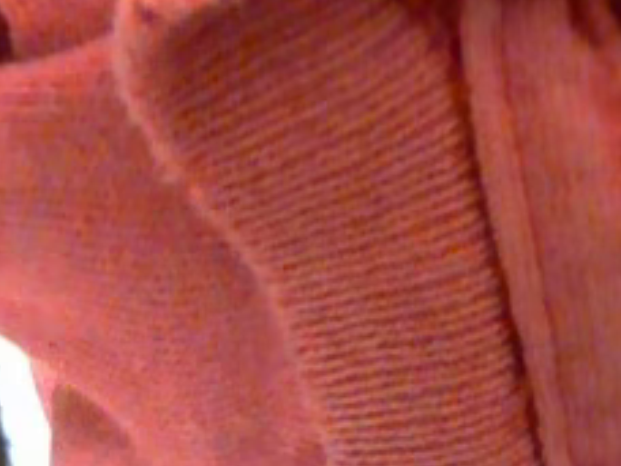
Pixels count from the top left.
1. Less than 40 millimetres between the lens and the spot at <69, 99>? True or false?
False
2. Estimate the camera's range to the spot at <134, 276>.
About 73 millimetres
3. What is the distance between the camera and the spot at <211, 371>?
About 75 millimetres
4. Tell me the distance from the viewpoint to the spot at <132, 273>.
About 73 millimetres
